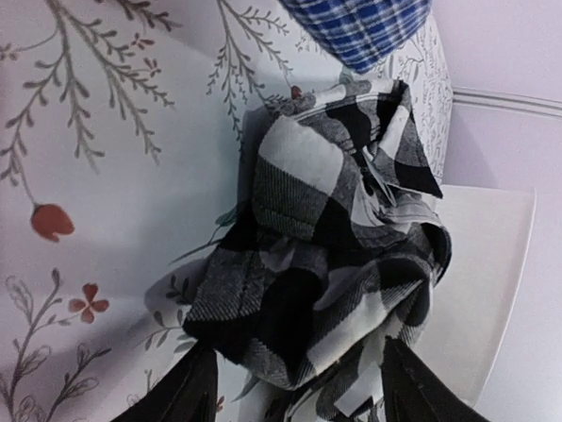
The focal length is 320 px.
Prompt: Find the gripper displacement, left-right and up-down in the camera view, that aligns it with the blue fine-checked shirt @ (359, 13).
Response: That's 0.5 in right and 3.8 in up.

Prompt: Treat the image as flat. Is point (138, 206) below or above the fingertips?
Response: Point (138, 206) appears above the fingertips in the image.

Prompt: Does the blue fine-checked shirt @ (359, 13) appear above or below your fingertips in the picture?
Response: The blue fine-checked shirt @ (359, 13) appears above the fingertips in the picture.

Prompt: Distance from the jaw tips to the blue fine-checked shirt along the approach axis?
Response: 0.5 in ahead.

